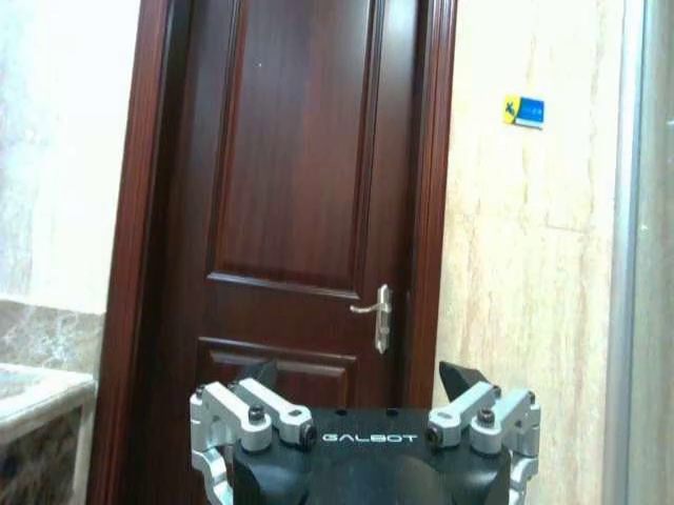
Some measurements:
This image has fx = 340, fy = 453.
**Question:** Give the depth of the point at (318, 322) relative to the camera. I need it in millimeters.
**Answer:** roughly 950 mm

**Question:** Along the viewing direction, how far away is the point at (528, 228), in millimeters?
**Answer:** roughly 921 mm

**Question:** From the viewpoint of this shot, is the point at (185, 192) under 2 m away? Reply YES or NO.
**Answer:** YES

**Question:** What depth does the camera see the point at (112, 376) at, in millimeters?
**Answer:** roughly 793 mm

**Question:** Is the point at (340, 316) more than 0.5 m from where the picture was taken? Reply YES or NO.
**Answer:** YES

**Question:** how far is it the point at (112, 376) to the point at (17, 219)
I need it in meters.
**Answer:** roughly 0.370 m

